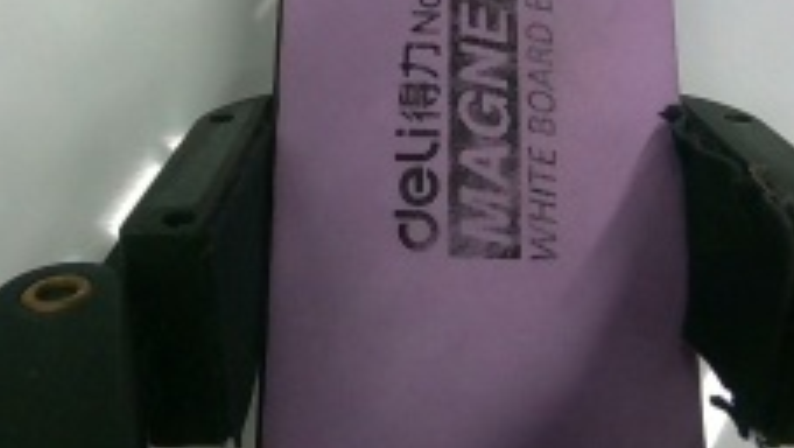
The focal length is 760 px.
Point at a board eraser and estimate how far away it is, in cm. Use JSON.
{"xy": [484, 418], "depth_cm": 7.5}
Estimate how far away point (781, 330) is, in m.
0.07
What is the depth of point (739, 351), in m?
0.07
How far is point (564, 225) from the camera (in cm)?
7.9
